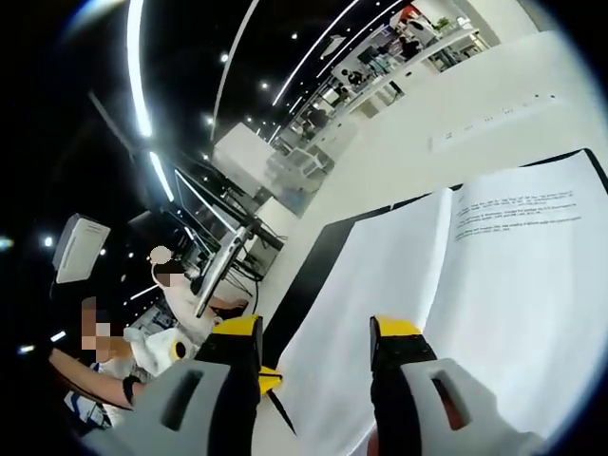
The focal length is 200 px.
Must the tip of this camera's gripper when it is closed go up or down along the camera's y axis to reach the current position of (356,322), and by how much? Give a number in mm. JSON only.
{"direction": "down", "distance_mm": 32}

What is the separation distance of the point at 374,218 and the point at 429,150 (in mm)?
159

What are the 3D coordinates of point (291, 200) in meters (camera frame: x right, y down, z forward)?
(-0.415, -0.643, 4.056)

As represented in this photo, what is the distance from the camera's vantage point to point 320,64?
12.198ft

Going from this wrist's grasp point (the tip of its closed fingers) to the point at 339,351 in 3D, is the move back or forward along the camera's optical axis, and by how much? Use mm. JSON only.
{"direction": "forward", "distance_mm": 51}

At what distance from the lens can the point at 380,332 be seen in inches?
3.38

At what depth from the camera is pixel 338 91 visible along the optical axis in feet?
12.89

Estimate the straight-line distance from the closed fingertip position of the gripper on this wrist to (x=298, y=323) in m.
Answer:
0.17

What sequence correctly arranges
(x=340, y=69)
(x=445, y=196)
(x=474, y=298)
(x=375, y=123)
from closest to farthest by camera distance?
(x=474, y=298), (x=445, y=196), (x=375, y=123), (x=340, y=69)

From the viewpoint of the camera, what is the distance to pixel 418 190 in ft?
0.81

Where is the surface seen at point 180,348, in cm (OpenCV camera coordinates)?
(-16.7, 14.8, 18.4)

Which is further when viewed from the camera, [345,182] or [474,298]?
[345,182]

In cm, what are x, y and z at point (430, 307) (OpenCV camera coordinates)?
(9.3, 5.9, 12.9)

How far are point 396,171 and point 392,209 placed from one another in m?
0.11

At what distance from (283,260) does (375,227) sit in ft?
0.98

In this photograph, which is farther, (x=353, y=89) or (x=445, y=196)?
(x=353, y=89)

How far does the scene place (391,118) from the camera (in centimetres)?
58.3

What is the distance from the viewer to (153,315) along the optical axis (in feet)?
12.98

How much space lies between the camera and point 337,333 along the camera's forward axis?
19.9 centimetres

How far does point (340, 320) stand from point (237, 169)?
4.52m

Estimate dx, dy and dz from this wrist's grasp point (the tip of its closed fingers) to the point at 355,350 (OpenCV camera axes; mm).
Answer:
(38, 49, 38)

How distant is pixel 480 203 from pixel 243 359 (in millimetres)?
212

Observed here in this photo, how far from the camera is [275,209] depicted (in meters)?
1.98

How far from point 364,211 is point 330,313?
18.7 cm

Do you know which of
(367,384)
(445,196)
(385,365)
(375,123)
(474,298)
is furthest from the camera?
(375,123)

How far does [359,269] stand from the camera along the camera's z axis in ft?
0.81
